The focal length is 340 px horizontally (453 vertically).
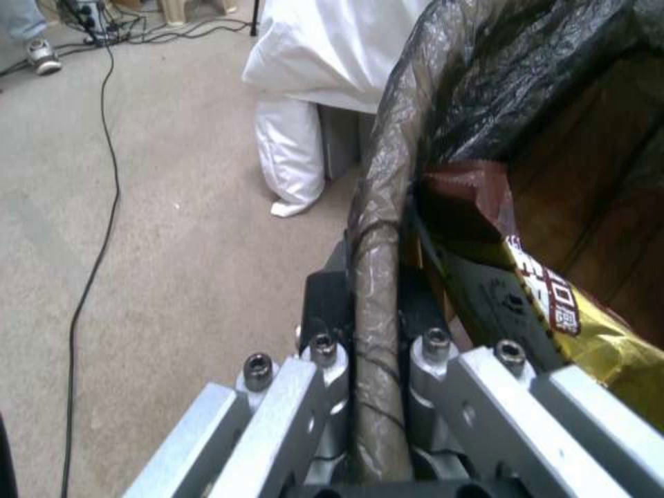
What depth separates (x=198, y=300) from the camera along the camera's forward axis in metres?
0.686

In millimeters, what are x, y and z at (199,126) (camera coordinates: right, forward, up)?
(-433, 1107, 310)

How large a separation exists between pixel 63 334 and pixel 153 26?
1.500 metres

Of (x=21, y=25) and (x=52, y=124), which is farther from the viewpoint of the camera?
(x=21, y=25)

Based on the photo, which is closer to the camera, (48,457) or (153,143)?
(48,457)

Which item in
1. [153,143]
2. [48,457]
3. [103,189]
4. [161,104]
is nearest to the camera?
[48,457]

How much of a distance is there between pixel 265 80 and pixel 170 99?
0.671 meters

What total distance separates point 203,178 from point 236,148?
0.137 m

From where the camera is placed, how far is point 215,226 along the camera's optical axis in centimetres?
81.8

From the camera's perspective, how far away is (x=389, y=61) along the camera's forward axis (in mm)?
611

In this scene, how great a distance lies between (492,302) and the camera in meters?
0.142

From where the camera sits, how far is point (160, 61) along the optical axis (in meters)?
1.443

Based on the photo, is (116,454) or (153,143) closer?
(116,454)

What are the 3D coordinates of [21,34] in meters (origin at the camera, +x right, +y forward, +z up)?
(-1.228, 1.331, 0.649)

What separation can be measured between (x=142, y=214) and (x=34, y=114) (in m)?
0.717

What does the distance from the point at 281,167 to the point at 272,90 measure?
13.1 cm

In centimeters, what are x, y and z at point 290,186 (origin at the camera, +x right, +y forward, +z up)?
(-10.0, 81.5, 11.9)

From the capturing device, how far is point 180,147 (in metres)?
1.032

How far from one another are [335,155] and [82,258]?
0.618 metres

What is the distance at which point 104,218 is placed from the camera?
0.837 metres

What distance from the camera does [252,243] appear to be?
2.560 feet

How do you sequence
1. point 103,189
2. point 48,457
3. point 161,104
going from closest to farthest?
point 48,457, point 103,189, point 161,104

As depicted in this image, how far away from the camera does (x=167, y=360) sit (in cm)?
60.5
